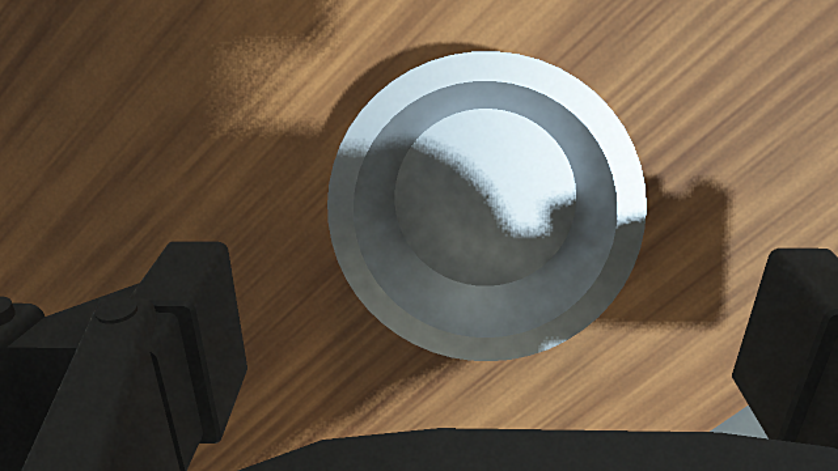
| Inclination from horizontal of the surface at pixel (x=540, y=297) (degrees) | 67 |
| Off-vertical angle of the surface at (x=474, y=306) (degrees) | 24 |
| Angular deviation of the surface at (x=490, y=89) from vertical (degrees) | 20 |
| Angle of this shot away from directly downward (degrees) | 16 |
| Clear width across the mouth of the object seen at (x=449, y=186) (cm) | 5 |
